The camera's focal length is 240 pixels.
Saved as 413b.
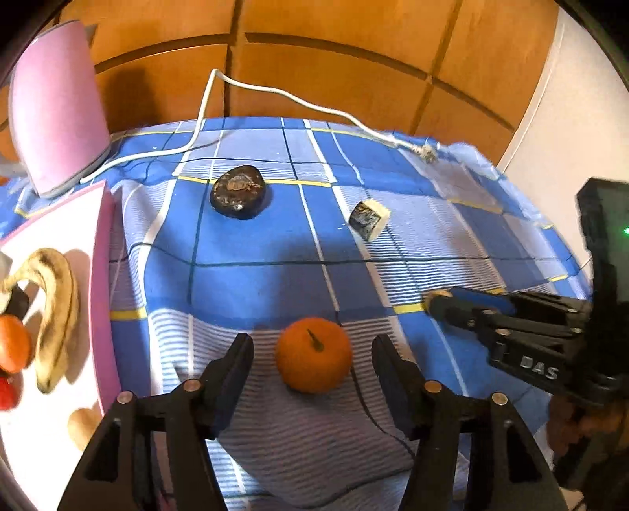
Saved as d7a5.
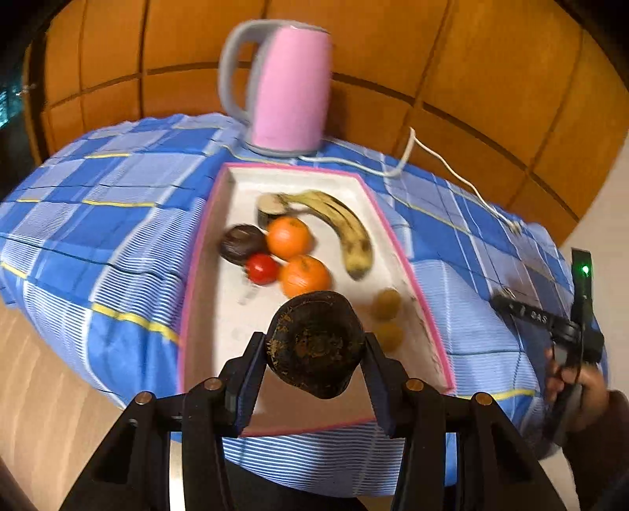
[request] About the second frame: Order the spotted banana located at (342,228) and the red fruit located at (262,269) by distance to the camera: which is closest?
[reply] The red fruit.
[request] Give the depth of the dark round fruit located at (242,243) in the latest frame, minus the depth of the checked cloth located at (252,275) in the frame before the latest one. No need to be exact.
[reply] 0.04 metres.
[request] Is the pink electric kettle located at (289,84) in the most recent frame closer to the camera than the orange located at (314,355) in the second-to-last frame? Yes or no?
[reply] No.
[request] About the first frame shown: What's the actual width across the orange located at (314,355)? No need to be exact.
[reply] About 0.04 metres.
